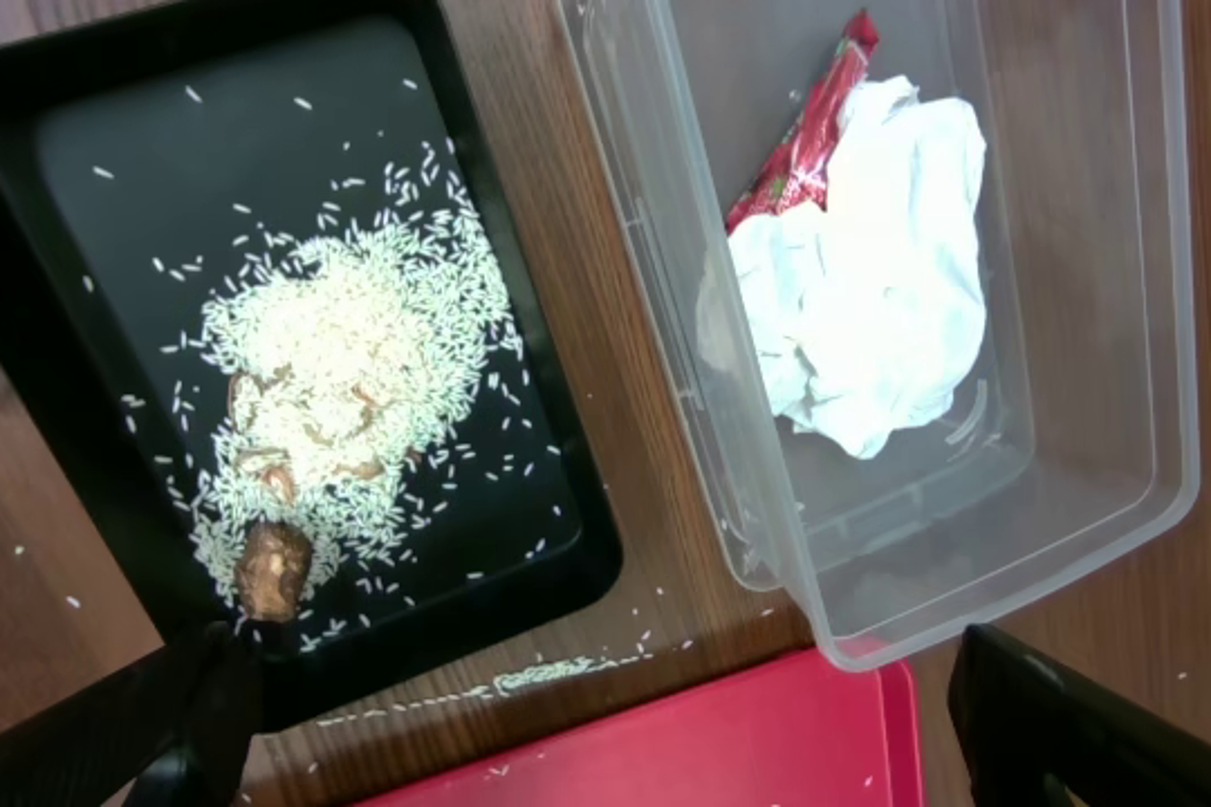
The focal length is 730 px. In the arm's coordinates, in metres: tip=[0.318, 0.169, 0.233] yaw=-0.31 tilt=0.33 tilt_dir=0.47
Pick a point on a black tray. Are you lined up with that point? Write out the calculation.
Black tray: at (61, 104)
Going straight down, the gripper lands at: (472, 362)
Gap right in the picture ~ -0.147 m
Gap up in the picture ~ 0.103 m
Picture right, in the arm's axes = (cos(yaw), sin(yaw)) = (cos(-0.31), sin(-0.31)) = (0.952, -0.305)
Picture up, in the arm's axes = (-sin(yaw), cos(yaw)) = (0.305, 0.952)
Move = gap right * picture right + gap up * picture up = -0.147 * (0.952, -0.305) + 0.103 * (0.305, 0.952) = (-0.109, 0.143) m
New position = tip + move = (0.318, 0.169) + (-0.109, 0.143) = (0.209, 0.312) m
Distance to move = sqrt((-0.109)**2 + 0.143**2) = 0.180 m
Lined up (within 0.02 m)? 0.180 >= 0.02, so no
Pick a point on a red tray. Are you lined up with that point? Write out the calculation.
Red tray: at (790, 736)
Going straight down, the gripper lands at: (472, 362)
Gap right in the picture ~ 0.175 m
Gap up in the picture ~ -0.226 m
Picture right, in the arm's axes = (cos(yaw), sin(yaw)) = (cos(-0.31), sin(-0.31)) = (0.952, -0.305)
Picture up, in the arm's axes = (-sin(yaw), cos(yaw)) = (0.305, 0.952)
Move = gap right * picture right + gap up * picture up = 0.175 * (0.952, -0.305) + (-0.226) * (0.305, 0.952) = (0.098, -0.269) m
New position = tip + move = (0.318, 0.169) + (0.098, -0.269) = (0.416, -0.100) m
Distance to move = sqrt(0.098**2 + (-0.269)**2) = 0.286 m
Lined up (within 0.02 m)? 0.286 >= 0.02, so no
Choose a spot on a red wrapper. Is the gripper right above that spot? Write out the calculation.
Red wrapper: at (790, 182)
Going straight down, the gripper lands at: (472, 362)
Gap right in the picture ~ 0.136 m
Gap up in the picture ~ 0.079 m
Picture right, in the arm's axes = (cos(yaw), sin(yaw)) = (cos(-0.31), sin(-0.31)) = (0.952, -0.305)
Picture up, in the arm's axes = (-sin(yaw), cos(yaw)) = (0.305, 0.952)
Move = gap right * picture right + gap up * picture up = 0.136 * (0.952, -0.305) + 0.079 * (0.305, 0.952) = (0.154, 0.034) m
New position = tip + move = (0.318, 0.169) + (0.154, 0.034) = (0.472, 0.203) m
Distance to move = sqrt(0.154**2 + 0.034**2) = 0.158 m
Lined up (within 0.02 m)? 0.158 >= 0.02, so no
